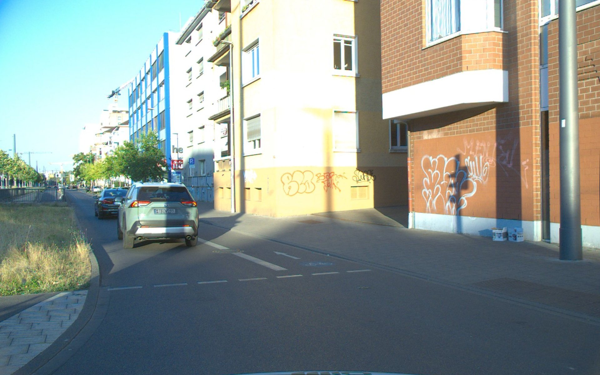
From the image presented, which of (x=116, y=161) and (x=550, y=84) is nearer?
(x=550, y=84)

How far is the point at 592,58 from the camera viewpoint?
34.6 feet

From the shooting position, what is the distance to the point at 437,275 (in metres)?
8.58

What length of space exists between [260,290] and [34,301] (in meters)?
3.03

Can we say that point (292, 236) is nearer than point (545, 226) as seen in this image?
No

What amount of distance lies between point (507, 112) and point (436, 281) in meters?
6.18

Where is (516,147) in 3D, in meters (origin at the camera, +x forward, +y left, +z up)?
(12.35, -5.17, 0.85)

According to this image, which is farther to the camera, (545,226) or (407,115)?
(407,115)

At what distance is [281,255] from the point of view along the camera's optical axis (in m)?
11.4

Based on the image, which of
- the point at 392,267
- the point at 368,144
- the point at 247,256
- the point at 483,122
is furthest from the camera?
the point at 368,144

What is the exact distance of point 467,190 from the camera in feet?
45.4

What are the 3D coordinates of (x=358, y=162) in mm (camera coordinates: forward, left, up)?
(23733, -2510, 1013)

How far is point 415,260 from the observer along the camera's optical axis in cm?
1009

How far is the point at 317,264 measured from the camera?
992 cm

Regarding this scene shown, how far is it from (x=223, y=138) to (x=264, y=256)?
92.1ft

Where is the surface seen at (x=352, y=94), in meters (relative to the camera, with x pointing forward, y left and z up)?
(23.60, -2.20, 3.99)

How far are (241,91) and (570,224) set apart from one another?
19.4m

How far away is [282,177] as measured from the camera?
868 inches

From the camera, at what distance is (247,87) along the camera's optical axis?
2530cm

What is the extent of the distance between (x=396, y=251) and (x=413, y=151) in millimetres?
5358

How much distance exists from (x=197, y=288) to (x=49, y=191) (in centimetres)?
3673

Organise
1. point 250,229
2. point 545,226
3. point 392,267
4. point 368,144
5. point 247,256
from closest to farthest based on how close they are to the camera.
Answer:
1. point 392,267
2. point 247,256
3. point 545,226
4. point 250,229
5. point 368,144

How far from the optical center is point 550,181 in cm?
1162
